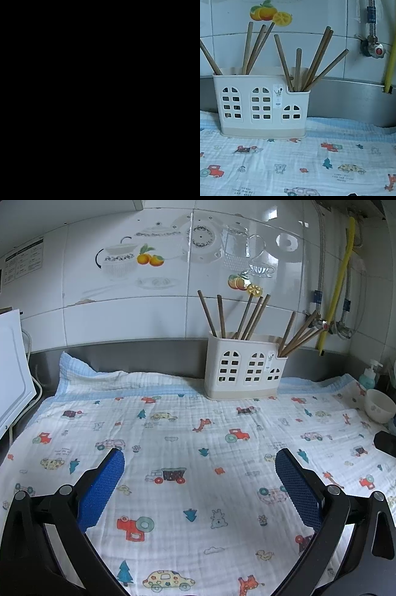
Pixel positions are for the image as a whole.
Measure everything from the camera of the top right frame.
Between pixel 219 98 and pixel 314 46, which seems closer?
pixel 219 98

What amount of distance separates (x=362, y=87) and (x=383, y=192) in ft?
0.885

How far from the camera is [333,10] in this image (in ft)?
1.454

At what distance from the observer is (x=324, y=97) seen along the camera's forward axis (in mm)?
492

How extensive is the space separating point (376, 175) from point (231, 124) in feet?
1.022

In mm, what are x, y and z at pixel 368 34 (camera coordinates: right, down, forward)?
(179, -167, 461)

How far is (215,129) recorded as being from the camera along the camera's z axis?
438 mm

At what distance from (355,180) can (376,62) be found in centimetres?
31.1

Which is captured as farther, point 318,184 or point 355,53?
point 355,53

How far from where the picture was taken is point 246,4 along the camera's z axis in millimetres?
433

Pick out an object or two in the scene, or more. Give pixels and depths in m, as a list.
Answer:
- steel backsplash (346, 96): 0.491 m

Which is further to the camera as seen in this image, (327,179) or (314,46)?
(314,46)

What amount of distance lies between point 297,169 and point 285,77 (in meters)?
0.170

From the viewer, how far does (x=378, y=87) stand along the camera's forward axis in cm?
48.3

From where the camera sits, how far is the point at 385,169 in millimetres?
337

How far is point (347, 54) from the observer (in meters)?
0.482

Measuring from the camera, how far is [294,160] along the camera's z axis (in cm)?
35.0

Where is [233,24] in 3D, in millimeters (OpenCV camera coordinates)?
(-148, -188, 449)
